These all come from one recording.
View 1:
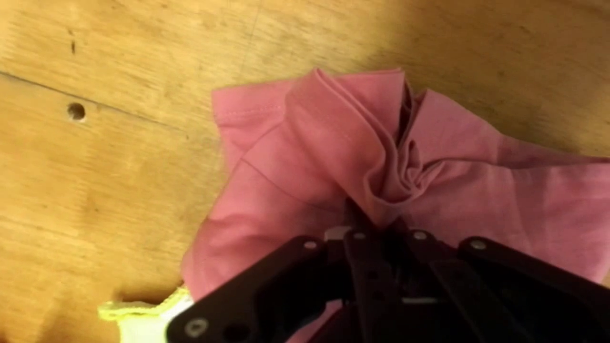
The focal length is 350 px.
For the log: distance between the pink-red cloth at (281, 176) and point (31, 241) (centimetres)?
around 15.4 cm
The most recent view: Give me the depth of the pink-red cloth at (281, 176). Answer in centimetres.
around 17.8 cm
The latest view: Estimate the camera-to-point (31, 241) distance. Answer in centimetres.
around 20.3 cm
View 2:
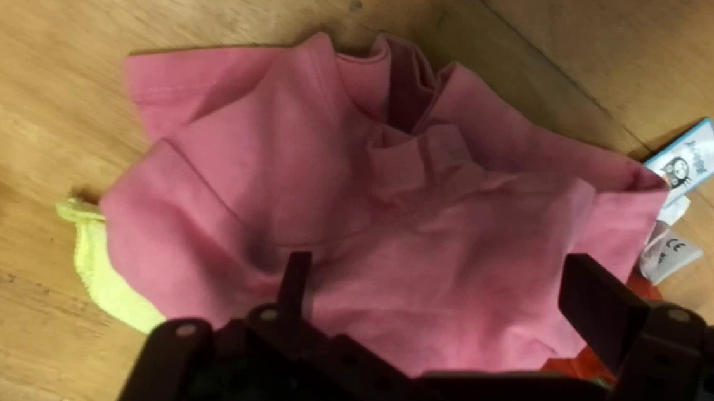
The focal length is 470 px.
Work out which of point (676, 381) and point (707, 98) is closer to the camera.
point (676, 381)
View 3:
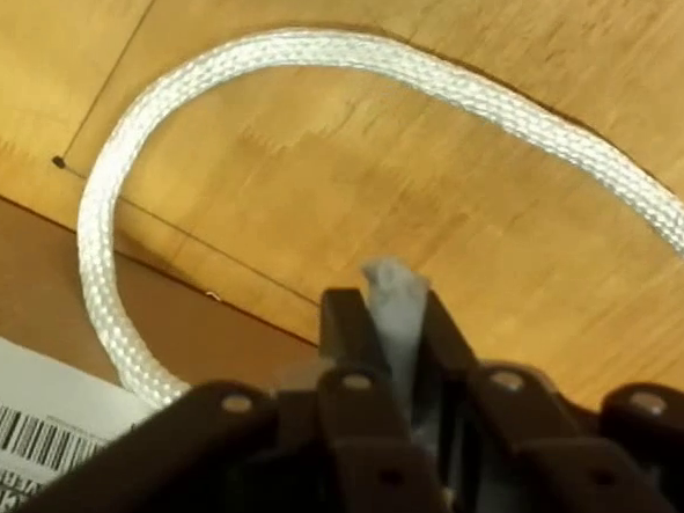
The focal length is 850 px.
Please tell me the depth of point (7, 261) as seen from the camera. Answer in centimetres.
around 32.6 cm
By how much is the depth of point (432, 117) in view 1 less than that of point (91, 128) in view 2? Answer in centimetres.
3.5 cm
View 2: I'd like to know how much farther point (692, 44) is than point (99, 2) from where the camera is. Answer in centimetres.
around 3.0 cm
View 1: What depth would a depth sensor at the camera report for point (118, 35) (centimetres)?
around 18.7 cm
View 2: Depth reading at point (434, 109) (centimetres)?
around 19.4 cm
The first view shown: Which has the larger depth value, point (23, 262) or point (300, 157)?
point (23, 262)
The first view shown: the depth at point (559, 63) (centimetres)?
around 18.9 cm
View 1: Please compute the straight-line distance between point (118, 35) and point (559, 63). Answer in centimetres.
around 23.8 cm
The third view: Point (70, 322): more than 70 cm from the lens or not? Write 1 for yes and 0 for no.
0
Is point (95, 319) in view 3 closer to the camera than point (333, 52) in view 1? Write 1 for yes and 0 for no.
0
